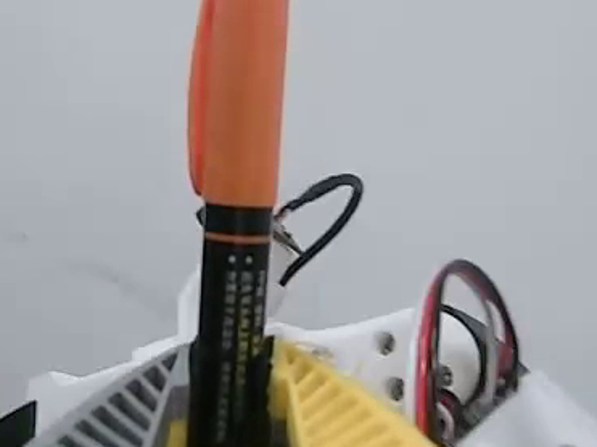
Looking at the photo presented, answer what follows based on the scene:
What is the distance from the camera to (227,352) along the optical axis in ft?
0.394

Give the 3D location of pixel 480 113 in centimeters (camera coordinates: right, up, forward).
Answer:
(14.4, 8.8, 58.7)

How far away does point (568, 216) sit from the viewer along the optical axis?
22.83 inches

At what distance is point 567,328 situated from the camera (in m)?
0.582

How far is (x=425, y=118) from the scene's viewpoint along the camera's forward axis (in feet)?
1.961

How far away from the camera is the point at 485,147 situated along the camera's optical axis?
0.585 m

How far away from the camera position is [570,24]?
576 mm

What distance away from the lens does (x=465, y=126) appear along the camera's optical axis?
0.589 meters

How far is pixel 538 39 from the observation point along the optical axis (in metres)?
0.583

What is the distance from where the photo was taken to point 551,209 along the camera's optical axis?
579mm
